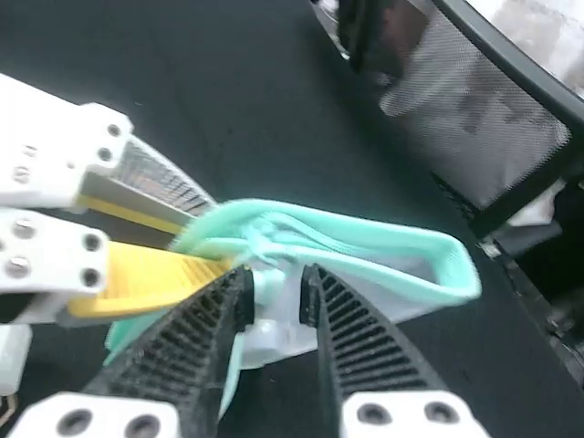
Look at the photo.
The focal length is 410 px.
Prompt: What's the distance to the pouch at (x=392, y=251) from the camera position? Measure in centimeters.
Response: Depth: 17.7 cm.

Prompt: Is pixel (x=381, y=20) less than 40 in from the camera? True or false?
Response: True.

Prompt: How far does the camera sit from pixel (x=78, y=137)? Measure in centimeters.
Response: It's 14.1 cm away.

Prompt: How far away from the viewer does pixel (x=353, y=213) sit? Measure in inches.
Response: Somewhere near 18.3 in.

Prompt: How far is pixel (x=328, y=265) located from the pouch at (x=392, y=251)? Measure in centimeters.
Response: About 3.4 cm, straight-line.

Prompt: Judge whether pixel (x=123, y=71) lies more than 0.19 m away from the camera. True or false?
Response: True.

